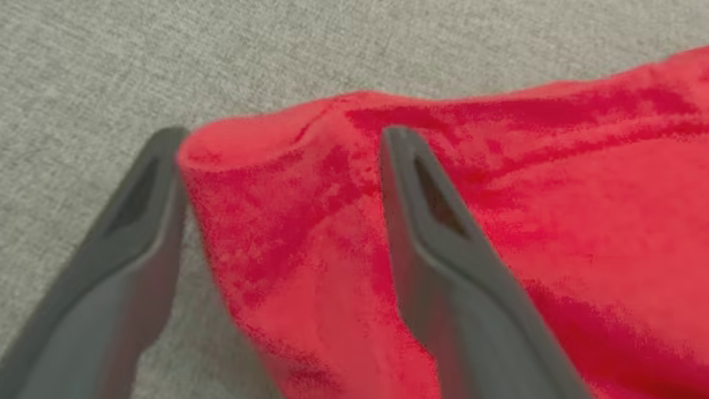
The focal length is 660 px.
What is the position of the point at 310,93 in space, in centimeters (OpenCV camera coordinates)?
(-1.0, -2.5, 15.4)

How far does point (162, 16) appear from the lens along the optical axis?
15.0 centimetres

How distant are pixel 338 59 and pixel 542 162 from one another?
0.05 m

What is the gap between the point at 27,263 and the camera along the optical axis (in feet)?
0.39

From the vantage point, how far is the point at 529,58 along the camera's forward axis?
0.18 metres

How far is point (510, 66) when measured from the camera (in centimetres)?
18.0

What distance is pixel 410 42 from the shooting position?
17.2cm

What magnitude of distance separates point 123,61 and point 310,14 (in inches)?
1.99

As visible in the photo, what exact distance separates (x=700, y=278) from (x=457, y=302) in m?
0.09

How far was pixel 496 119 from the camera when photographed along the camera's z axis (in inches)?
5.90

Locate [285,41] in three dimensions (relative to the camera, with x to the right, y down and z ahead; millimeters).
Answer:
(-17, -39, 159)

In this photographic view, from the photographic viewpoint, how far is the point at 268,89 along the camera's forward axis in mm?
151

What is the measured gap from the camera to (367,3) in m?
0.17

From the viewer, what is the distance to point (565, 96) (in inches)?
6.18

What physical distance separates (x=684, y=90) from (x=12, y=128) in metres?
0.16

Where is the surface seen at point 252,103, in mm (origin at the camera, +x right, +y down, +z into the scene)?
(-23, -22, 147)
